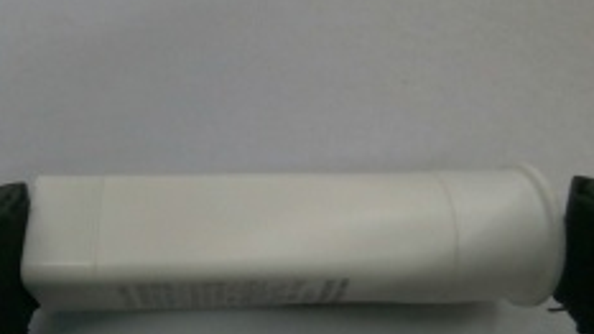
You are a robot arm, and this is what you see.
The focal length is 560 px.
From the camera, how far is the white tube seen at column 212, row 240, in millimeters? About 81 millimeters
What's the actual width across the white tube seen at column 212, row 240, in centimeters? About 2.0 centimeters
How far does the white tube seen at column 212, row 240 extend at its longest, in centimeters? About 7.9 centimeters
